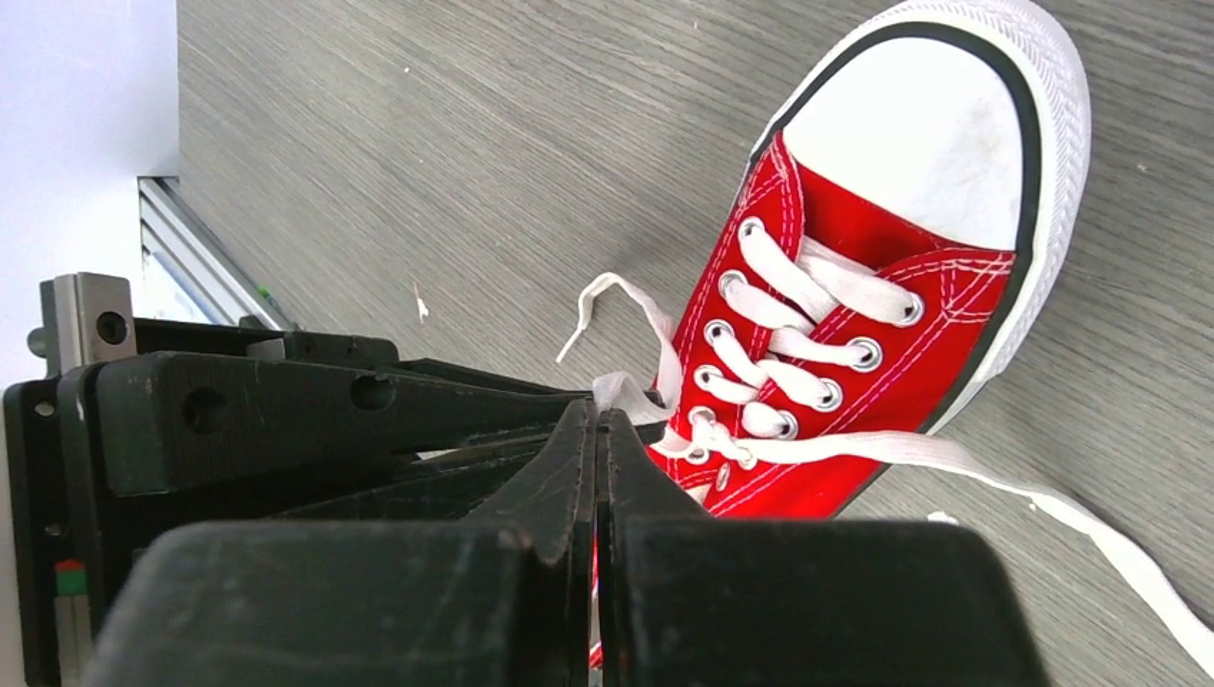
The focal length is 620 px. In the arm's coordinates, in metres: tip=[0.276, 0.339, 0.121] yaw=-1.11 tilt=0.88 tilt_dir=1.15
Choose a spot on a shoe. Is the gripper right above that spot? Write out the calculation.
Shoe: pixel (871, 294)
Spot straight below the gripper: (713, 363)
Offset right in the picture ≈ 0.046 m
Offset up in the picture ≈ 0.027 m
Picture right, in the arm's axes = (cos(yaw), sin(yaw)) = (cos(-1.11), sin(-1.11)) = (0.445, -0.896)
Picture up, in the arm's axes = (-sin(yaw), cos(yaw)) = (0.896, 0.445)
Move = offset right * picture right + offset up * picture up = 0.046 * (0.445, -0.896) + 0.027 * (0.896, 0.445) = (0.045, -0.029) m
New position = tip + move = (0.276, 0.339) + (0.045, -0.029) = (0.321, 0.310) m
Length of the move = sqrt(0.045^2 + (-0.029)^2) = 0.054 m
Lined up (within 0.02 m)? 0.054 >= 0.02, so no
